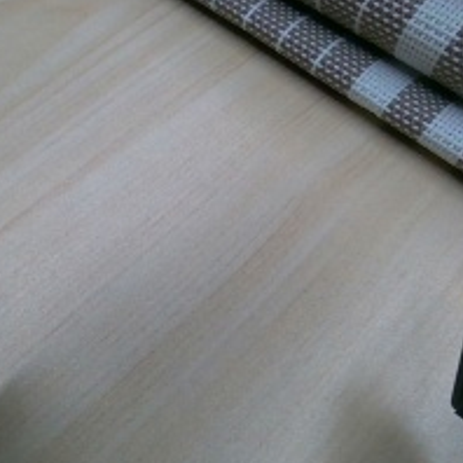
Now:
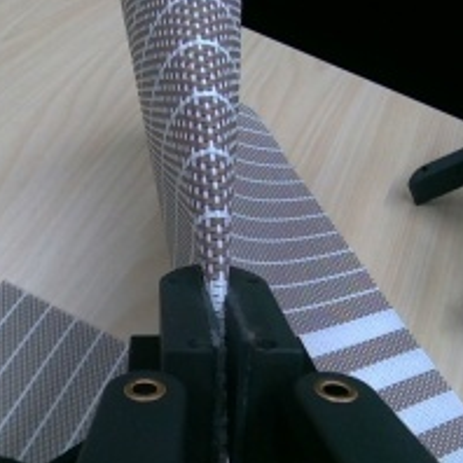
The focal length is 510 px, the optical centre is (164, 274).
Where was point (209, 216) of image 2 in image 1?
out of view
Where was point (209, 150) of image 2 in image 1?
out of view
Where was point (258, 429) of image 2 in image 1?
on the gripper
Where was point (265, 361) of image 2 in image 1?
on the gripper
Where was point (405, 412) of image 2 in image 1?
out of view
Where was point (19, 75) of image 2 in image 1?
out of view
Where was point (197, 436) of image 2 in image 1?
on the gripper
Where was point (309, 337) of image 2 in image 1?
out of view
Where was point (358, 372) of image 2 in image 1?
out of view
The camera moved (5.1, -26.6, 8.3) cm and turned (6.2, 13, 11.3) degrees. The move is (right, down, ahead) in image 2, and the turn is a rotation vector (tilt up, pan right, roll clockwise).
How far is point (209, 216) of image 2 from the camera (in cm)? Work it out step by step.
In image 1: out of view, so can't triangulate
Depth by eye ≈ 10.9 cm
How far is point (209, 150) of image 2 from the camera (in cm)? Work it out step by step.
In image 1: out of view, so can't triangulate
Depth by eye ≈ 11.4 cm
